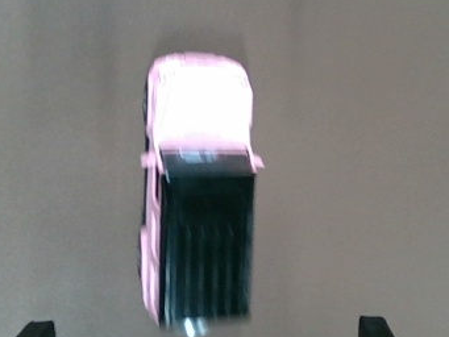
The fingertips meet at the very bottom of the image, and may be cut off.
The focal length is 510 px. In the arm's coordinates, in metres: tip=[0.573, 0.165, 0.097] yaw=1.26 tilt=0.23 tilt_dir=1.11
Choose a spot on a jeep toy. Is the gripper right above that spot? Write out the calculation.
Jeep toy: pixel (196, 209)
Where the gripper would land: (191, 275)
Offset right in the picture ≈ 0.004 m
Offset up in the picture ≈ 0.027 m
Picture right, in the arm's axes = (cos(yaw), sin(yaw)) = (cos(1.26), sin(1.26)) = (0.306, 0.952)
Picture up, in the arm's axes = (-sin(yaw), cos(yaw)) = (-0.952, 0.306)
Move = offset right × picture right + offset up × picture up = 0.004 × (0.306, 0.952) + 0.027 × (-0.952, 0.306) = (-0.024, 0.012) m
New position = tip + move = (0.573, 0.165) + (-0.024, 0.012) = (0.549, 0.177) m
Distance to move = √((-0.024)² + 0.012²) = 0.027 m
Lined up (within 0.02 m)? 0.027 ≥ 0.02, so no
